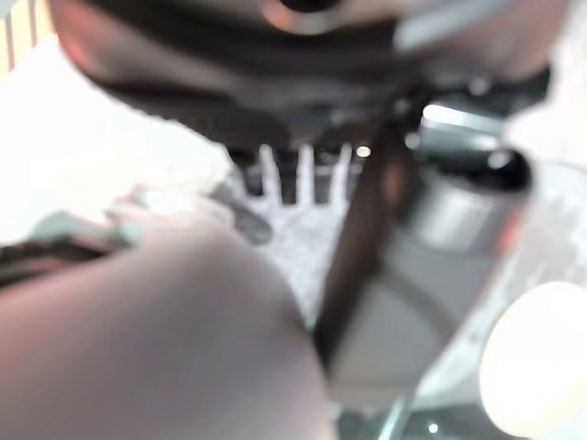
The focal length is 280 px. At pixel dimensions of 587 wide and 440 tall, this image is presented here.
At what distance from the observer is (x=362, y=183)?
63 mm

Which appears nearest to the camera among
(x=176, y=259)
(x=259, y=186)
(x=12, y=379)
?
(x=12, y=379)

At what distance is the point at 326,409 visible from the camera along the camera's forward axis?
96 mm

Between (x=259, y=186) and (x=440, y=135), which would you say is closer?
(x=440, y=135)

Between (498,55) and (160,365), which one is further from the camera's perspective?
(160,365)

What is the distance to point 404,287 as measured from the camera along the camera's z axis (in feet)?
0.193

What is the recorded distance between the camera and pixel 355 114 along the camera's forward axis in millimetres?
54

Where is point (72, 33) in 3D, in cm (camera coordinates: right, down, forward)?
(-3.6, -3.0, 4.2)

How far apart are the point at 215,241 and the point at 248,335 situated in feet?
0.150

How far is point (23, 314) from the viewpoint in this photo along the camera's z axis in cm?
7.4

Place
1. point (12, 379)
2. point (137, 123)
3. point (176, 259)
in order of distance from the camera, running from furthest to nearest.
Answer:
point (137, 123)
point (176, 259)
point (12, 379)

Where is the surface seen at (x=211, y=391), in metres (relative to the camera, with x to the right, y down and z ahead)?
(-0.025, 0.042, 0.074)

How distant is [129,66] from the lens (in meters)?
0.045

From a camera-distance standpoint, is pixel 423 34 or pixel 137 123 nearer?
pixel 423 34

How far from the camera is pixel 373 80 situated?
45mm

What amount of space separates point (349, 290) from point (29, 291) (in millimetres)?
95

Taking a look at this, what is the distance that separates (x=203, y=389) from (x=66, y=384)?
1.20 inches

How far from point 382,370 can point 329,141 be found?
0.068 metres

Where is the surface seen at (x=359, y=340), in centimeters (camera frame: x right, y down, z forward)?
(1.4, 3.0, 7.5)

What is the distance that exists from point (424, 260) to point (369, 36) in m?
0.038

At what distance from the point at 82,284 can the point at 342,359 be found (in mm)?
84

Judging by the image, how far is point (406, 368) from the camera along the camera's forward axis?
0.082 meters

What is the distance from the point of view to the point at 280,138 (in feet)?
0.220
